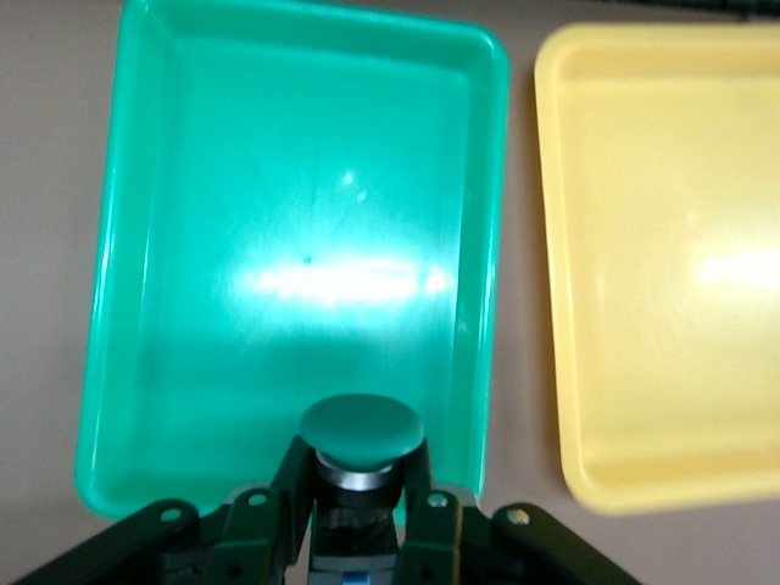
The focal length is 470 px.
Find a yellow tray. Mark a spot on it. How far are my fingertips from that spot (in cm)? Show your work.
Where the fingertips would meet: pixel (361, 466), depth ≈ 16.4 cm
Yellow tray: pixel (659, 116), depth ≈ 35.6 cm
Ahead = object depth − fingertip depth = 35.6 − 16.4 = 19.2 cm
Right of the fingertips ≈ 21.4 cm
Down from the fingertips ≈ -19.5 cm
Straight-line distance = √(ahead² + right² + down²) = √(19.2² + 21.4² + (-19.5)²) = 34.7 cm
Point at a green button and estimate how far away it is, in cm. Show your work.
Location: (363, 432)
Edge pixels: (301, 432), (423, 432)
Size in pixels = 423 − 301 = 122 px
Physical size ≈ 3.8 cm
Depth = focal length × physical size / size in pixels = 470 × 3.8 / 122 = 14.6 cm
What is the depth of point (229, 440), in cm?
31.1
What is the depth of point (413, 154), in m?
0.334
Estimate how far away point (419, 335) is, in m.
0.329
